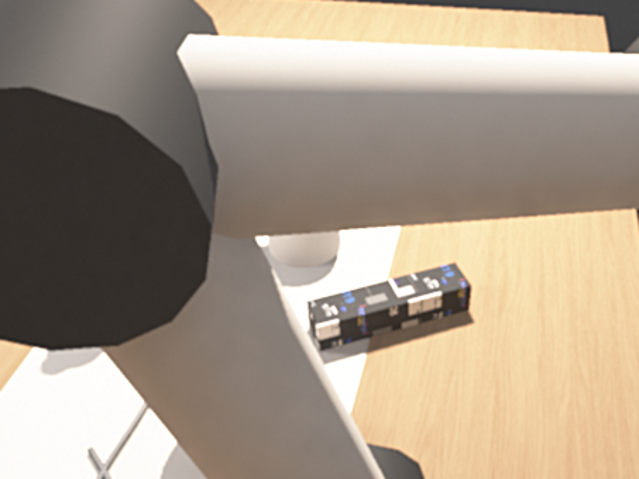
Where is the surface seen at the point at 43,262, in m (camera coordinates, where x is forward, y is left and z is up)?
(0.252, 0.092, -0.008)

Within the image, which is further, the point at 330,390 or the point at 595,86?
the point at 330,390

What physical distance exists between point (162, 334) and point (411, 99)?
0.138 m

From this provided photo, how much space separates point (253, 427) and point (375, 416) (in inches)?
15.71

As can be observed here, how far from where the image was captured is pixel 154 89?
24.4 centimetres

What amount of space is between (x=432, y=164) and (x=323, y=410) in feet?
0.476

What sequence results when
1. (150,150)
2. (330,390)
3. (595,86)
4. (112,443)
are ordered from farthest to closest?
(112,443)
(330,390)
(595,86)
(150,150)

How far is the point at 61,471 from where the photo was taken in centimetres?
69.9

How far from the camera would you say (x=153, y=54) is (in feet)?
0.845

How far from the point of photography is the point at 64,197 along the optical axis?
9.29 inches

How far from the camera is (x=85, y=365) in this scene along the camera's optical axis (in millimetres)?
799

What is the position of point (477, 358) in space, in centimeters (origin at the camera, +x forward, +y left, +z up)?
(77.4, -16.7, -12.6)

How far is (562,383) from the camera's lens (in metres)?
0.741

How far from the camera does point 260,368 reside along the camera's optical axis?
0.332m

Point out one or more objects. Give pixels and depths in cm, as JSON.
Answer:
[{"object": "box", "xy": [388, 306], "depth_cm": 78.7}]

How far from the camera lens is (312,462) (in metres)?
0.375

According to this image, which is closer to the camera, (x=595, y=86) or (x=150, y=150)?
(x=150, y=150)

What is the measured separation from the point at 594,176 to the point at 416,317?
0.481 meters
